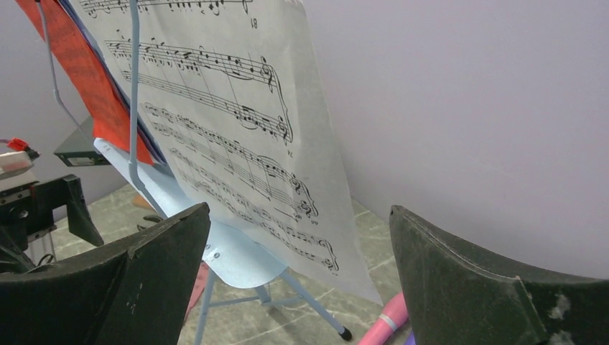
**Work out how far pixel <286, 182> is from the camera's viewpoint. No need to be exact. Tell me briefly.**
About 15 centimeters.

**Quick one: depth of pixel <186, 330>? No need to be exact. Tell me briefly.**
It's about 65 centimeters away.

**How much distance separates the camera from pixel <309, 235>? No need to be exact. Tell me briefly.**
Estimated at 16 centimeters.

**Between pixel <309, 235> and pixel <286, 182>, what's the distance? No need to be exact. Tell me briefly.**
About 3 centimeters.

**I want to know how far pixel <447, 296> is from the camera. No need to be exact. Tell me briefly.**
Around 8 centimeters.

